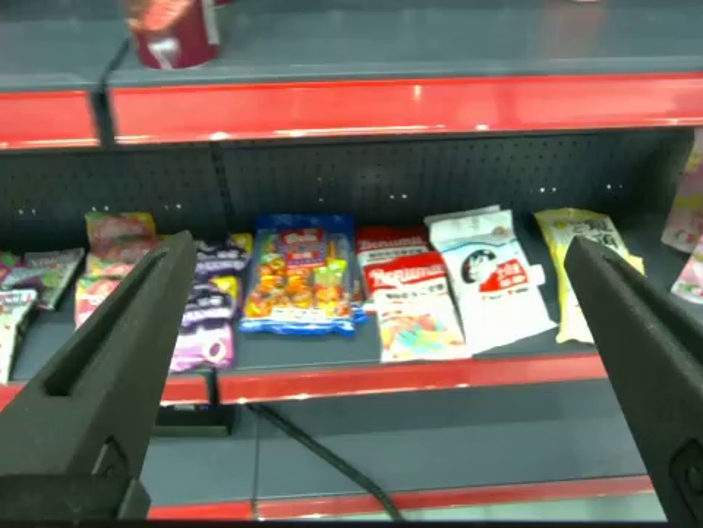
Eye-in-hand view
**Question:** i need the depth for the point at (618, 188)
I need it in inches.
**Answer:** Around 33.3 inches

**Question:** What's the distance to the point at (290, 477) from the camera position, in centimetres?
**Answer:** Around 91.4 centimetres

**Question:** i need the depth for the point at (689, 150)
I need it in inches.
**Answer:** Around 31.7 inches

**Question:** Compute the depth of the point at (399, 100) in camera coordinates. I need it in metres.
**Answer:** Around 0.366 metres

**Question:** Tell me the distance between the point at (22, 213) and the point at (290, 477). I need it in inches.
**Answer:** Around 26.1 inches

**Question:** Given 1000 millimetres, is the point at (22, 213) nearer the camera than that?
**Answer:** Yes

